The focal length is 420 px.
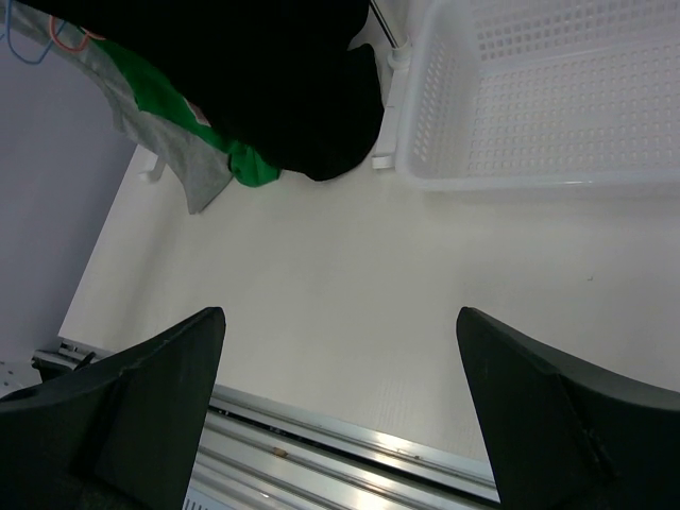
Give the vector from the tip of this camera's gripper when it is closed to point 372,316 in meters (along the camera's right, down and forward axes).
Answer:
(0.035, 0.047, 0.340)

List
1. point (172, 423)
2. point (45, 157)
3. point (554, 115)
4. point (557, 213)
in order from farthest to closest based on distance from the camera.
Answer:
point (45, 157) → point (554, 115) → point (557, 213) → point (172, 423)

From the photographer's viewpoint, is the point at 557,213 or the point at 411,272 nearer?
the point at 557,213

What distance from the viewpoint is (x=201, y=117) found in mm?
543

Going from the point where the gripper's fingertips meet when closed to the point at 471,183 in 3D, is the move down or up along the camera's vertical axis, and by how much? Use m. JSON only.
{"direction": "up", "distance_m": 0.089}

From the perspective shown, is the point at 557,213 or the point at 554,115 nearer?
the point at 557,213

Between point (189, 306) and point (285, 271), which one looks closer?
point (285, 271)

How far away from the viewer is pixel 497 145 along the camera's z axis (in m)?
0.487

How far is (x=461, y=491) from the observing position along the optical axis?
38.6 cm

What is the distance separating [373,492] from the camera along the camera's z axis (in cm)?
42.2

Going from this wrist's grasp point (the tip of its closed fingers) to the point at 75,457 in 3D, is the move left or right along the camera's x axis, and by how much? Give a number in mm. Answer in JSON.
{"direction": "left", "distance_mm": 42}

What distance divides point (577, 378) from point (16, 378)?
1.972 ft

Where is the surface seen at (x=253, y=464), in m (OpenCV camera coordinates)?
(-0.109, 0.245, 0.494)

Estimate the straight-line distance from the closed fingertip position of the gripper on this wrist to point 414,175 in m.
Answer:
0.286

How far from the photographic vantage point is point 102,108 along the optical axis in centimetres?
86.4

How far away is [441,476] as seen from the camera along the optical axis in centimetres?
39.8

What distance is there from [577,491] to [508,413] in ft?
0.098

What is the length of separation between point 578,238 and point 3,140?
2.978 feet

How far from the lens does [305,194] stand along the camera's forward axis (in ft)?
1.992

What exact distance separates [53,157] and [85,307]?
0.972 ft

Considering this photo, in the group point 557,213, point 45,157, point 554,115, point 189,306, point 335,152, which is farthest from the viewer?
point 45,157

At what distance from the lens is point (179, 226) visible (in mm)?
722

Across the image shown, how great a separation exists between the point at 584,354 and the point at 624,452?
1.198 feet

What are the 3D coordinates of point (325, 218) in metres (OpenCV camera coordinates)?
(-0.026, -0.057, 0.574)

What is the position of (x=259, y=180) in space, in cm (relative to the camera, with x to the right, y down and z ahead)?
(-13.2, -12.4, 65.0)

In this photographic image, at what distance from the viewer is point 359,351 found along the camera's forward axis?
481mm
